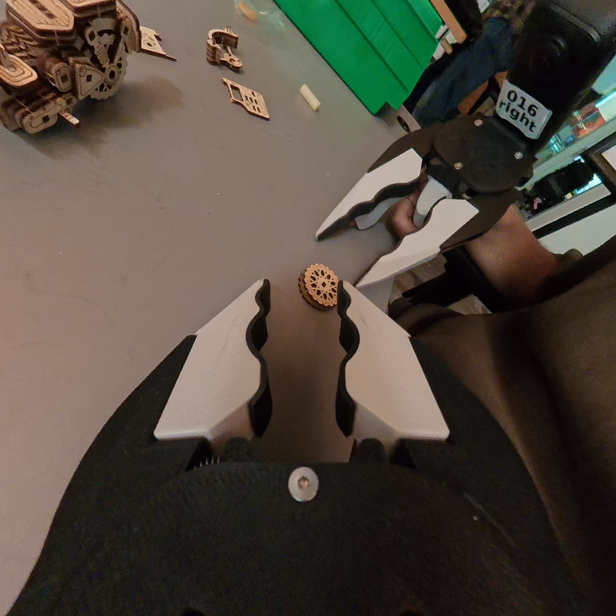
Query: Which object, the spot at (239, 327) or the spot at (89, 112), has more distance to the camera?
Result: the spot at (89, 112)
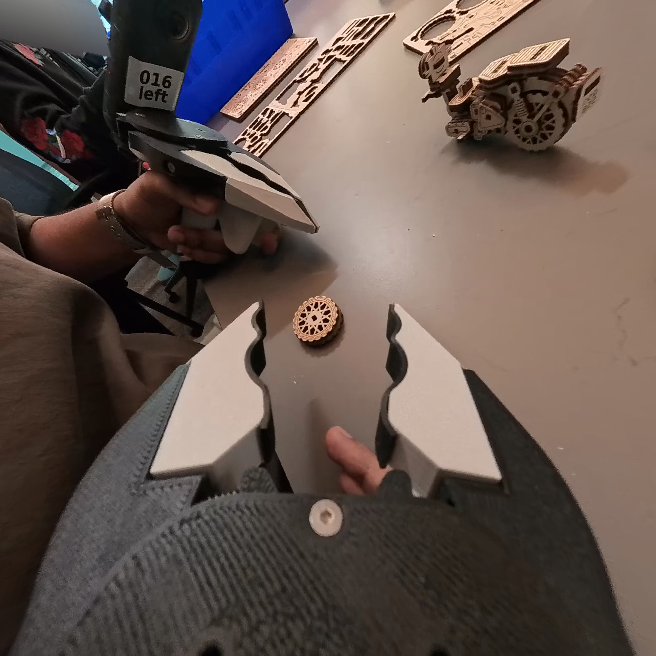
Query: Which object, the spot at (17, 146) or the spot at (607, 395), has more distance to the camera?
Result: the spot at (17, 146)
